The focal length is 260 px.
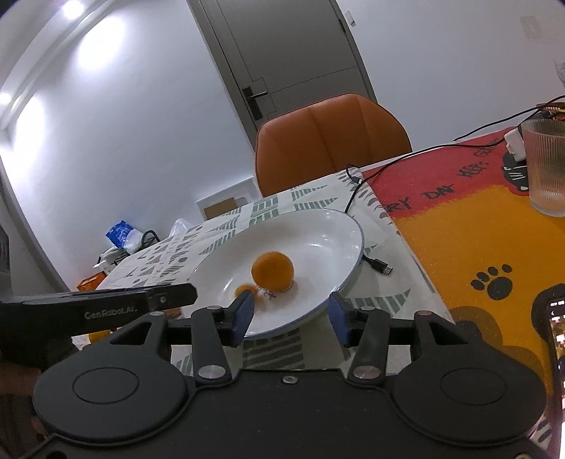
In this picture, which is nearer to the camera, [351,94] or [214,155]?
[351,94]

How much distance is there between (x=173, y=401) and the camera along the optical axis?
1.69 inches

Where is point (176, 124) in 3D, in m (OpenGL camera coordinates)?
(-0.789, 0.752, -1.599)

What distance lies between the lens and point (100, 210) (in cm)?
185.0

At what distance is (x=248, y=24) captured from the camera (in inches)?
51.56

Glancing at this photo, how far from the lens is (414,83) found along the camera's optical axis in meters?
0.99

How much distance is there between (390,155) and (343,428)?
0.81 metres

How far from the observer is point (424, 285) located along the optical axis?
195 mm

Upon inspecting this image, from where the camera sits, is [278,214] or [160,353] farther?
[278,214]

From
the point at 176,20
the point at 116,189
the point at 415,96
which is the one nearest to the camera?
the point at 415,96

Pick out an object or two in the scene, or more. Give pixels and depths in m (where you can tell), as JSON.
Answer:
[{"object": "small orange fruit", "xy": [247, 286]}, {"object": "larger orange", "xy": [273, 269], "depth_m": 0.263}, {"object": "white plate", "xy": [335, 226], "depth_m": 0.298}, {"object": "phone", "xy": [556, 346]}, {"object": "ribbed glass", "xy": [546, 166]}]

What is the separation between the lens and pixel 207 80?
1477 mm

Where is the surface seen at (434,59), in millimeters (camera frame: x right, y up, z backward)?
(552, 664, -731)

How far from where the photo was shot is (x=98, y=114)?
1495 mm

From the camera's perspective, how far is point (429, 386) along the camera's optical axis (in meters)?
0.05

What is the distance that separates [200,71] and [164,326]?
1.84 m

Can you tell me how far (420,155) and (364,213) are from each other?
0.881 feet

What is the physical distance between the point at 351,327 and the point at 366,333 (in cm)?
1.6
